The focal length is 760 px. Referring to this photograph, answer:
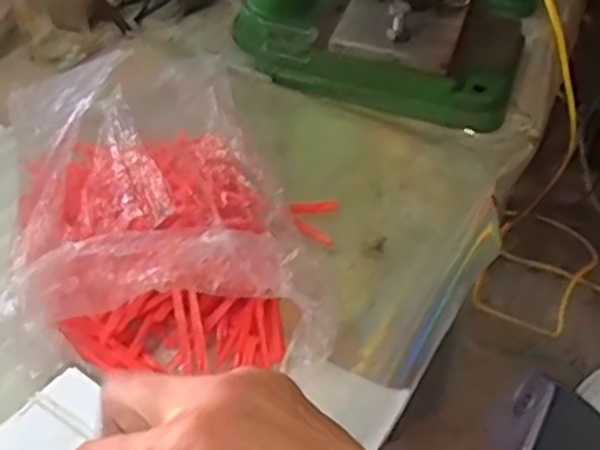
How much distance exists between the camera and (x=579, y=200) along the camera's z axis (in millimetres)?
1361

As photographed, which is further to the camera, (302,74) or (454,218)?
(302,74)

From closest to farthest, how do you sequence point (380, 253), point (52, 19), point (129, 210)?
point (129, 210), point (380, 253), point (52, 19)

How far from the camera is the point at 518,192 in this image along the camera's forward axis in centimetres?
133.3

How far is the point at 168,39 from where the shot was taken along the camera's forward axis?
70.2cm

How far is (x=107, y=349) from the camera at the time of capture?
0.416m

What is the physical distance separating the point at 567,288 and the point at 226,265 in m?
1.023

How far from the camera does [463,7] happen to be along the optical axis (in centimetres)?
66.9

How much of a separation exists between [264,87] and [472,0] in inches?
7.99

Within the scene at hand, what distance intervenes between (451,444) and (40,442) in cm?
83.7

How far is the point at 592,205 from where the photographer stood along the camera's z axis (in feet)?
4.449

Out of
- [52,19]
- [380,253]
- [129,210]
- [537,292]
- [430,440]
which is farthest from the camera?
[537,292]

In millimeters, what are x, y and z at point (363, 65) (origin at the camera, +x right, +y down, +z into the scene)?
(53, -133, 632)

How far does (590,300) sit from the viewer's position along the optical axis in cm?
126.5

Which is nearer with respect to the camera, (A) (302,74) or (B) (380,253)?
(B) (380,253)

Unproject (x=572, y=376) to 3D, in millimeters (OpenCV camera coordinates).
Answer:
(403, 225, 1139)

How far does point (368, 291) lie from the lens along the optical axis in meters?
0.484

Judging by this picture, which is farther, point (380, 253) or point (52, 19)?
point (52, 19)

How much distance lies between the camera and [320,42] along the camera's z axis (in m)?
0.655

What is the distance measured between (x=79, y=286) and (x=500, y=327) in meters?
0.881

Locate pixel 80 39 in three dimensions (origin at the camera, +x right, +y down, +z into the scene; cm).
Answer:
(-19.2, -16.3, 65.5)

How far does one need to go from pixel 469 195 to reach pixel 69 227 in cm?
28.8

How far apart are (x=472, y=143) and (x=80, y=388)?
0.384 m
